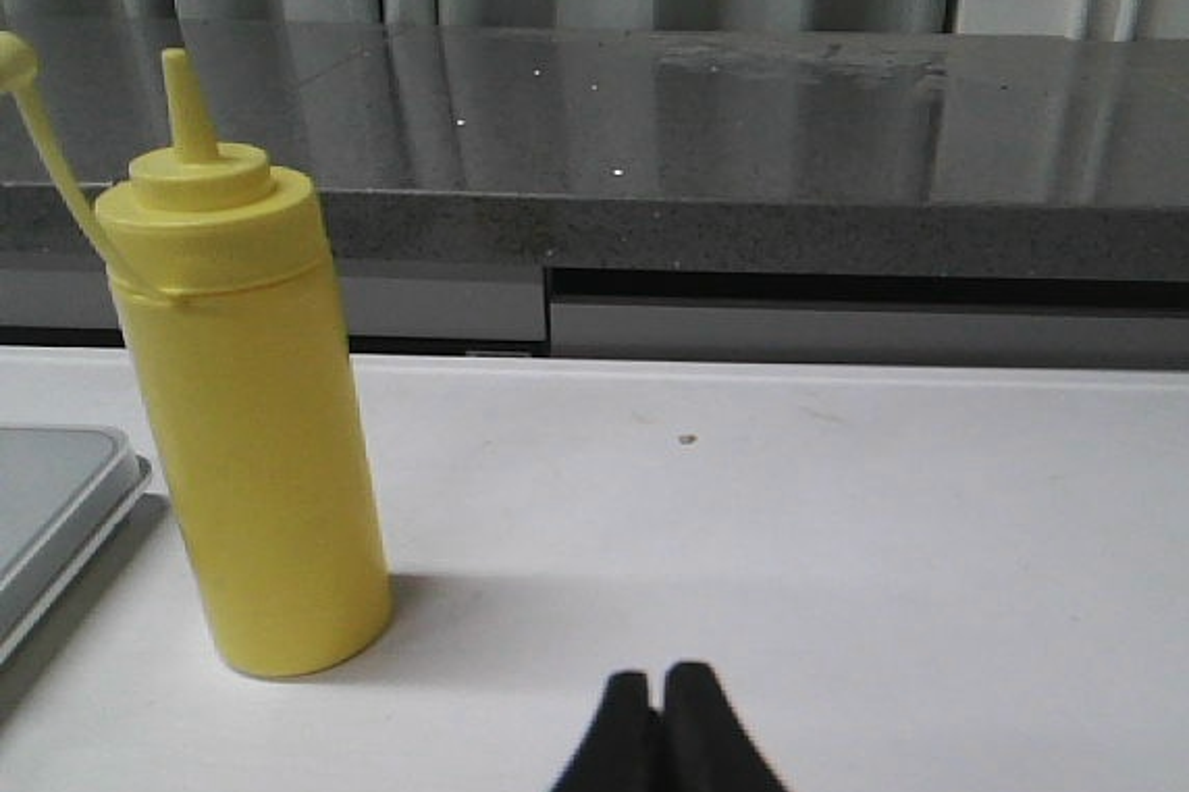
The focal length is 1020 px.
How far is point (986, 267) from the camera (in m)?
0.542
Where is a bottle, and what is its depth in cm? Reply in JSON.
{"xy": [210, 240], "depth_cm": 27.7}
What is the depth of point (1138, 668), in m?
0.364
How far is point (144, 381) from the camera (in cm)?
30.1
